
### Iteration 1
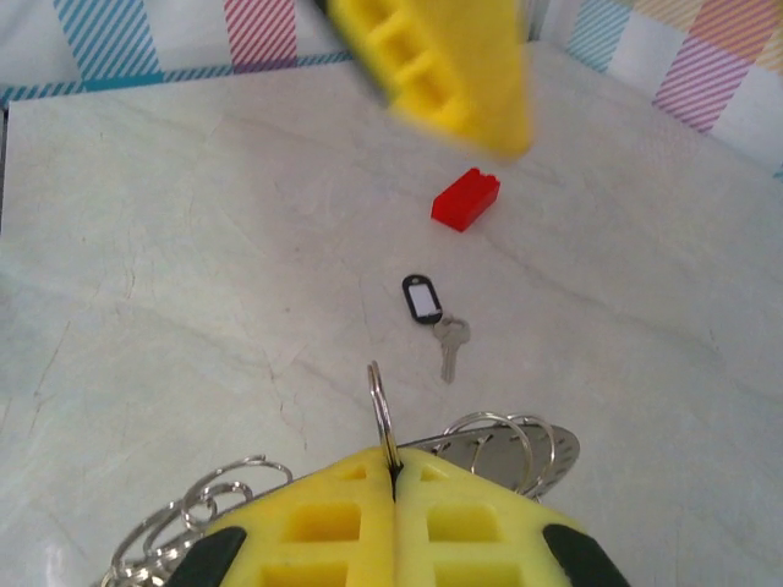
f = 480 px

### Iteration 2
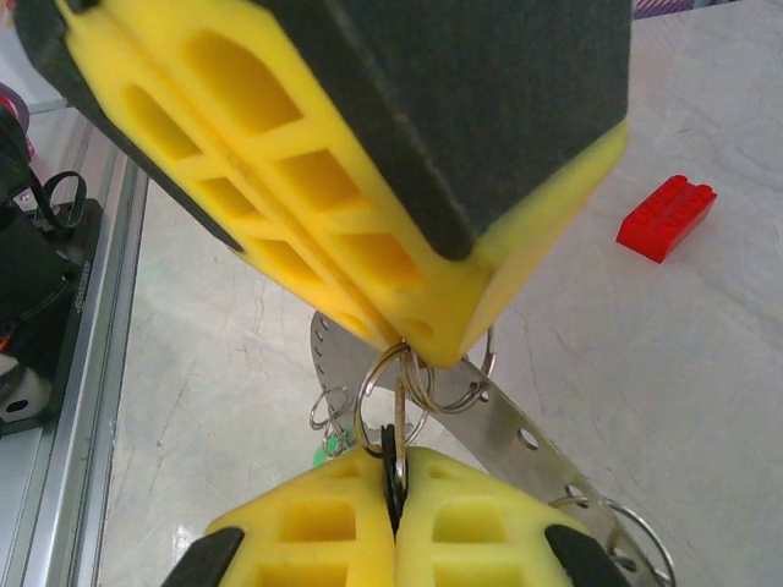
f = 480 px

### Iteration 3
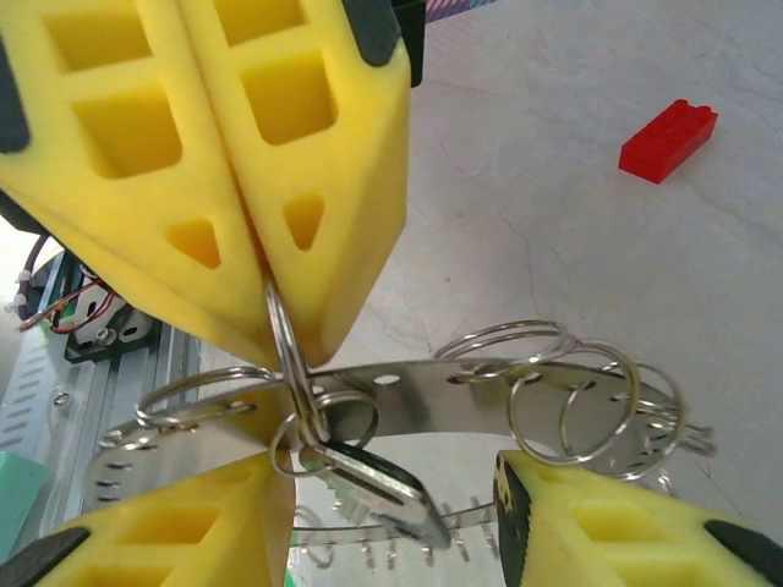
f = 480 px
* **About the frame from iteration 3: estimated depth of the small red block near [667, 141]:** 323 mm
